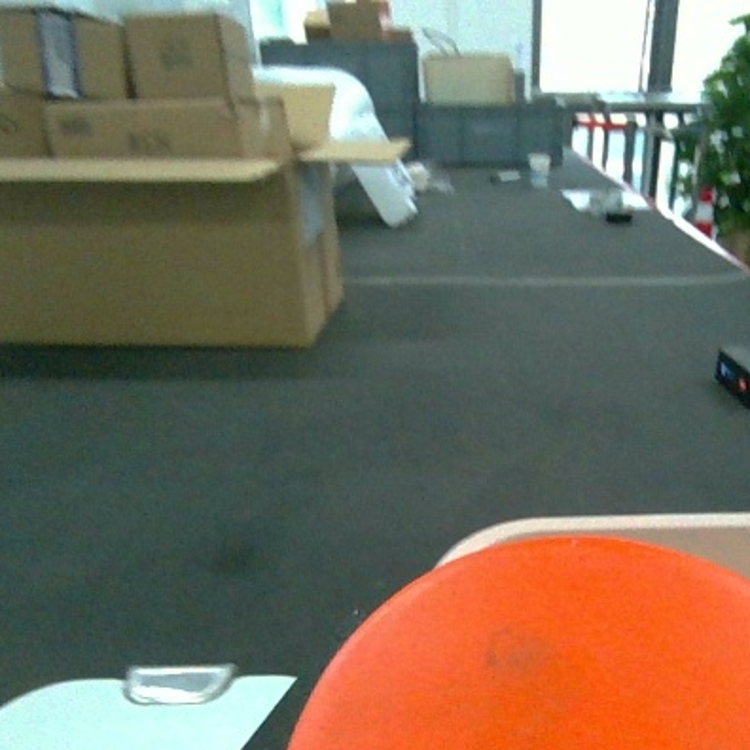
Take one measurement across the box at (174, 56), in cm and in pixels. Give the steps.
Real size ≈ 14.8 cm
Edges: (129, 56), (250, 56)
Size in the image = 250 − 129 = 121 px
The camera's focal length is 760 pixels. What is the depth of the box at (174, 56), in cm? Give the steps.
Distance = focal length × real size / size in the image = 760 × 14.8 / 121 = 93.0 cm
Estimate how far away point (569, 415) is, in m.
0.879
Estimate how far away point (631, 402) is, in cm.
91.0
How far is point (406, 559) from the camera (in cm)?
62.9
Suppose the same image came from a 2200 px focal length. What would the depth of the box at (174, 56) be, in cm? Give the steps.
Distance = focal length × real size / size in the image = 2200 × 14.8 / 121 = 269.1 cm
